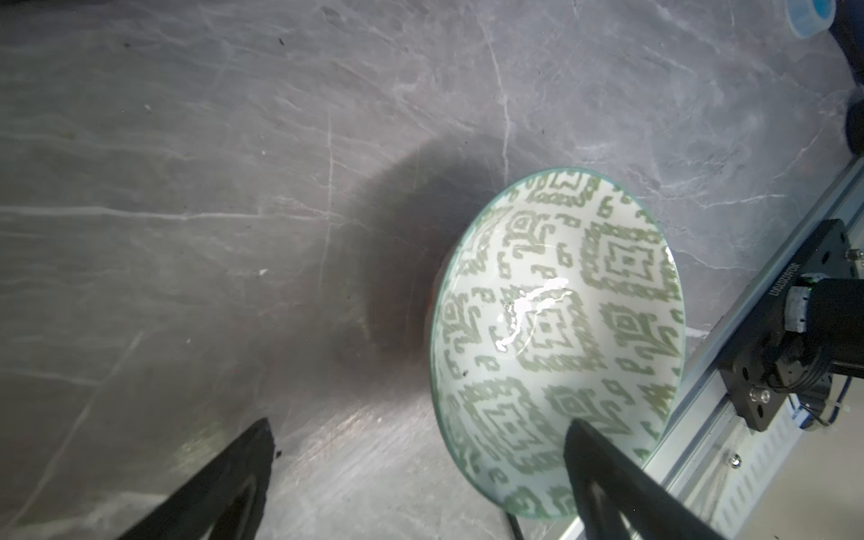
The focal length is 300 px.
Operator: How much farther forward along the gripper's pointing direction is the grey-green patterned bowl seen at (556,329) than the fingertips?
Options: 11 cm | 7 cm
Robot: 7 cm
Operator: For alignment with the grey-green patterned bowl, would you move the gripper left or right?
Options: right | left
Robot: right
